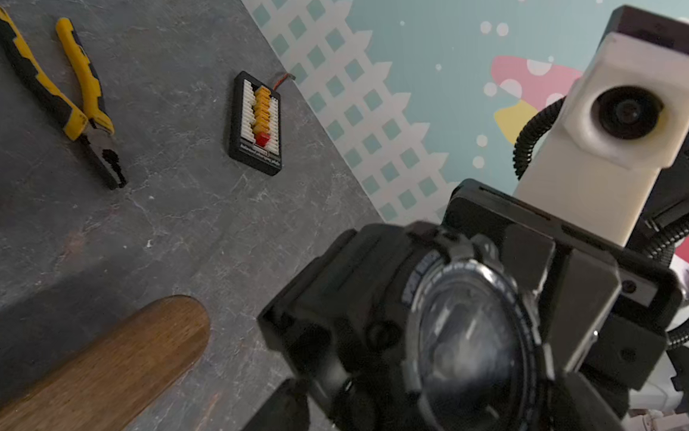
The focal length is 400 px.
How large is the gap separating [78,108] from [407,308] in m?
0.451

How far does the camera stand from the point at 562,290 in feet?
0.437

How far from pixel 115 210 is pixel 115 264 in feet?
0.163

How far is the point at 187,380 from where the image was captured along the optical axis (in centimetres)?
39.2

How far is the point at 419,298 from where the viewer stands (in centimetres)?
8.2

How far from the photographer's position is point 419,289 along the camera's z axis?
0.269 feet

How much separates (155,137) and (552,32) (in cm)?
55.6

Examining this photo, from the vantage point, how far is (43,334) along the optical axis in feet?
1.123

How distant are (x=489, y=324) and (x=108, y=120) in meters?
0.436

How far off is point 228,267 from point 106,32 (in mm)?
282

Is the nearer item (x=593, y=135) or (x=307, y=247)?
(x=593, y=135)

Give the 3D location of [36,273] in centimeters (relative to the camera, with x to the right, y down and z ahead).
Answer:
(-21.9, 3.7, 35.5)

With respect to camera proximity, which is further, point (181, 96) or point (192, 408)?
point (181, 96)

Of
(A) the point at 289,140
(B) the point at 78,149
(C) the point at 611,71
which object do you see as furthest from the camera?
(A) the point at 289,140

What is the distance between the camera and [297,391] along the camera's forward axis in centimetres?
10.0

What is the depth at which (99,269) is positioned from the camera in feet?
1.262

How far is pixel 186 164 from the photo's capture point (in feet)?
1.613

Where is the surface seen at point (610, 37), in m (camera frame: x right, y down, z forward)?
(0.086, -0.054, 0.111)

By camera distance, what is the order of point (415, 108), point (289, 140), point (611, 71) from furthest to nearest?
point (415, 108), point (289, 140), point (611, 71)

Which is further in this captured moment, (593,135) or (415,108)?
(415,108)

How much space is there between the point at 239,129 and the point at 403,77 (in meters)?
0.297

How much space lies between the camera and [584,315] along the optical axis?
129mm

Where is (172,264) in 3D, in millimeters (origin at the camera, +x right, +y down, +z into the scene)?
(-156, 41, 429)
